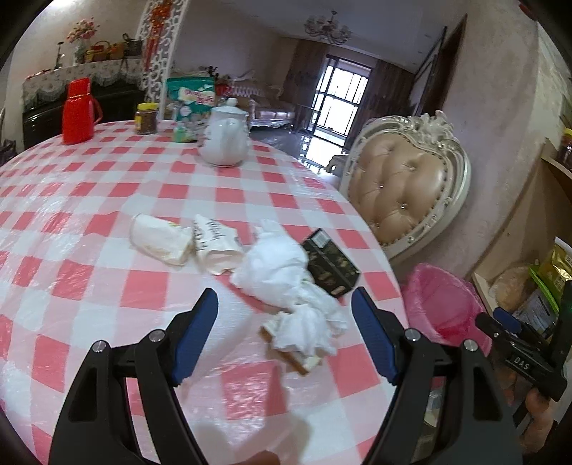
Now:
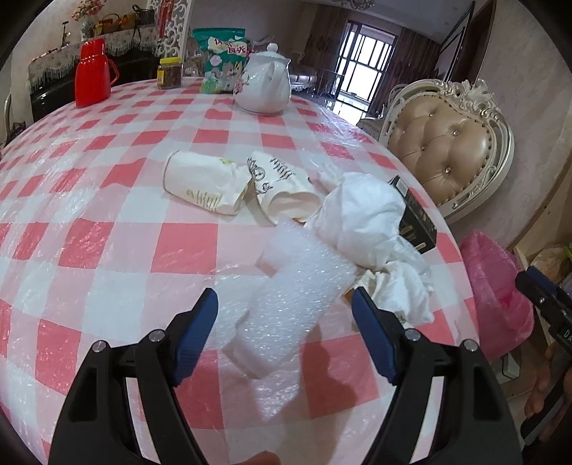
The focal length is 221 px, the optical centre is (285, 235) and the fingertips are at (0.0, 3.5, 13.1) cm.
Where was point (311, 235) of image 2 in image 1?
[236, 283]
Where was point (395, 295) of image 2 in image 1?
[291, 332]
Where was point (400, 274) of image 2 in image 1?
[300, 316]
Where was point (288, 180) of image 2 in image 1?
[218, 240]
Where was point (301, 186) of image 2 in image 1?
[227, 246]
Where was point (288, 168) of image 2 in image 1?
[220, 230]
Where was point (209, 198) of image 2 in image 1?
[162, 252]
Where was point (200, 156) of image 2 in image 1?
[156, 219]
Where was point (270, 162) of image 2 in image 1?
[206, 225]
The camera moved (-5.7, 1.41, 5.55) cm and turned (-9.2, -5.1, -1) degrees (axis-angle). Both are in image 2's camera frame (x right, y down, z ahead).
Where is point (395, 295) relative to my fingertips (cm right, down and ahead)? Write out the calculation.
Match in image 1: (291, 332)
Lens distortion: too large to triangulate
Depth ≈ 13.7 cm
Right of the camera ≈ 7.7 cm
Down from the camera ≈ 4.2 cm
Offset = (right, down, depth) - fingertips = (7.7, 4.2, 13.7) - (0.0, 3.5, 13.1) = (7.7, 0.7, 0.6) cm
Would closing now pinch that exact spot? no
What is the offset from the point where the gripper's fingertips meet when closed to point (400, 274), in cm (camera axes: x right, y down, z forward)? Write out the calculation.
Match in image 1: (300, 316)
Lens distortion: too large to triangulate
Depth ≈ 14.6 cm
Right of the camera ≈ 8.6 cm
Down from the camera ≈ 3.0 cm
Offset = (right, down, depth) - fingertips = (8.6, 3.0, 14.6) - (0.0, 3.5, 13.1) = (8.6, -0.5, 1.5) cm
Would closing now pinch that exact spot? no
